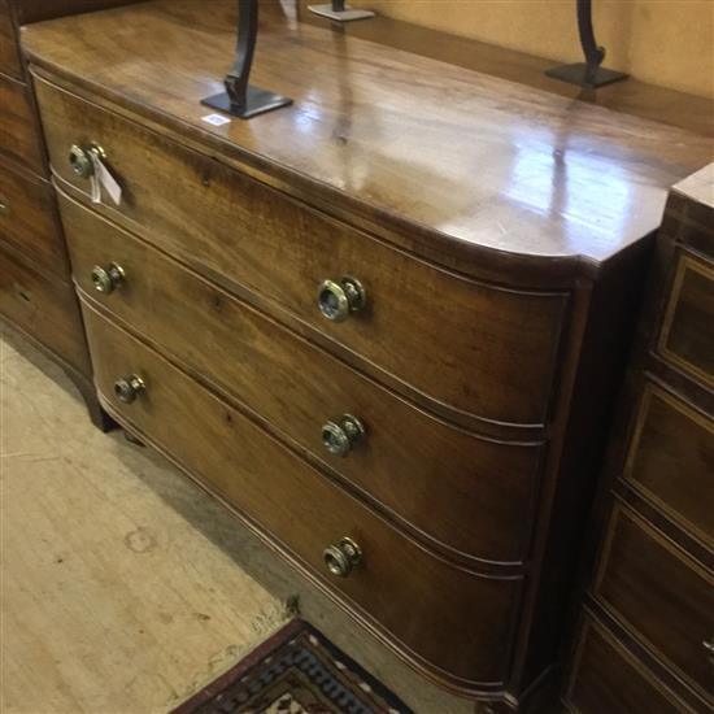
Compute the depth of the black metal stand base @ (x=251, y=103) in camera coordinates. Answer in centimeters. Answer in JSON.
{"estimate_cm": 192.2}

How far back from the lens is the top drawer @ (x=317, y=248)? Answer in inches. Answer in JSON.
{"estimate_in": 70.7}

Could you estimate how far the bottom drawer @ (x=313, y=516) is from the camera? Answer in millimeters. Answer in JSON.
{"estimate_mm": 2072}

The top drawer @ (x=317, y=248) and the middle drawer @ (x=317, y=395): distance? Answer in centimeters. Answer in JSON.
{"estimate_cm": 23.6}

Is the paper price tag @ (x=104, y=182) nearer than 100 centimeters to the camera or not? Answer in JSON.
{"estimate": false}

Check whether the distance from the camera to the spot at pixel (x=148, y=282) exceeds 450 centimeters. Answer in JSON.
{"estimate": false}

